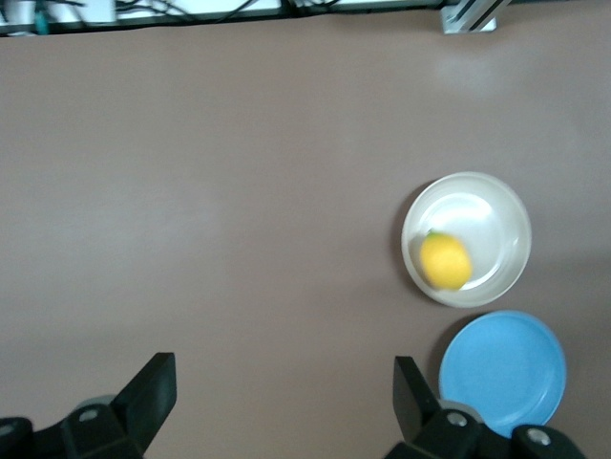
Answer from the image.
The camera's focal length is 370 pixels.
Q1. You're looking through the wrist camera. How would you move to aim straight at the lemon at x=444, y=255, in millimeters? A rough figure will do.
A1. Right: 197 mm, then up: 1 mm.

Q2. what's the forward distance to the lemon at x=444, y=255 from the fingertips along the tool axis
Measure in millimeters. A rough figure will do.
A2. 348 mm.

